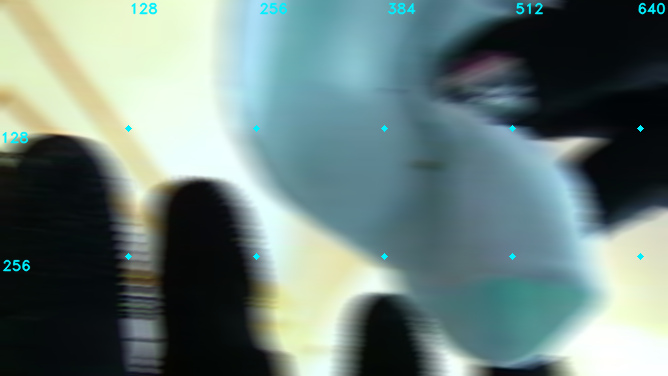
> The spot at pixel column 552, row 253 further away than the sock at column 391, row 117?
No
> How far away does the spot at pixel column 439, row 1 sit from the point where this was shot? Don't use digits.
Six inches
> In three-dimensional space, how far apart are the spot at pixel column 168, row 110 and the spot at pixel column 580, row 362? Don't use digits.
Twenty-two inches
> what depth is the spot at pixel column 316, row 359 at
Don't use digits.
Twenty-five inches
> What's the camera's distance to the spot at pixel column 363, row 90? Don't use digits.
Five inches
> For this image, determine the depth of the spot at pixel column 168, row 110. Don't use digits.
Twenty-five inches
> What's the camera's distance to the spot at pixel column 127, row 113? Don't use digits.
Twenty-five inches
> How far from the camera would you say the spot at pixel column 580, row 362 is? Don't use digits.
Thirty-two inches
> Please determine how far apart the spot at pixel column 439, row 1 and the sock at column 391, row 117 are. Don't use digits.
One inch
